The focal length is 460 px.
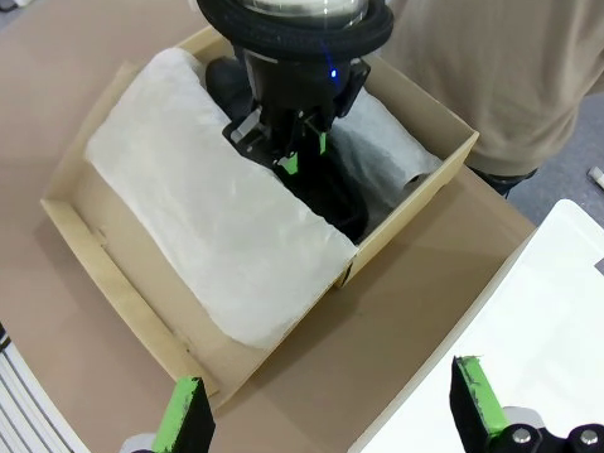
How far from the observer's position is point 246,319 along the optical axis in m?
0.450

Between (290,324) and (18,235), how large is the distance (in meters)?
0.394

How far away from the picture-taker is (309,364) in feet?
1.603

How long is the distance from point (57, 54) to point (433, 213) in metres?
0.651

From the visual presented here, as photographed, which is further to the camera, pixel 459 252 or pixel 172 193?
pixel 459 252

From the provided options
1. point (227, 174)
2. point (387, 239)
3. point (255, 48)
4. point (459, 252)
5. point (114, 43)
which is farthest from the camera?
point (114, 43)

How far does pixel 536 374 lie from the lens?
47.9cm

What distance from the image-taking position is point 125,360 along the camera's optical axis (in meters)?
0.481

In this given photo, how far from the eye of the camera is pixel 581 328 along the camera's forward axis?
1.627 feet

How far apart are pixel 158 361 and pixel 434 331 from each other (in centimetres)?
30.9

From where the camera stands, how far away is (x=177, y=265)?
485mm

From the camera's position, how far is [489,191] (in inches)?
22.92

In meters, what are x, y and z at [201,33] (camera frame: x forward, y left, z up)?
(0.526, 0.128, 0.239)

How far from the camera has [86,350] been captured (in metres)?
0.482

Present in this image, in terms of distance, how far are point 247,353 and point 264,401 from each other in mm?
56

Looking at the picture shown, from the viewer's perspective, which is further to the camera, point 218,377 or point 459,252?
point 459,252

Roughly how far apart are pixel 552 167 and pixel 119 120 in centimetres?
174.1

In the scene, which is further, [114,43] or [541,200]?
[541,200]

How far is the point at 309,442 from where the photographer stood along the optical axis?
1.489 ft

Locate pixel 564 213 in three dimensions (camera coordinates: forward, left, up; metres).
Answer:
(0.424, -0.273, 0.013)

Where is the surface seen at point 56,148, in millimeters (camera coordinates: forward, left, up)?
(588, 355, 111)

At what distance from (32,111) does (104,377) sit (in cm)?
42.4

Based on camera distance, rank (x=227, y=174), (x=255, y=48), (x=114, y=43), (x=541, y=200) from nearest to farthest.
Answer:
(x=255, y=48) → (x=227, y=174) → (x=114, y=43) → (x=541, y=200)
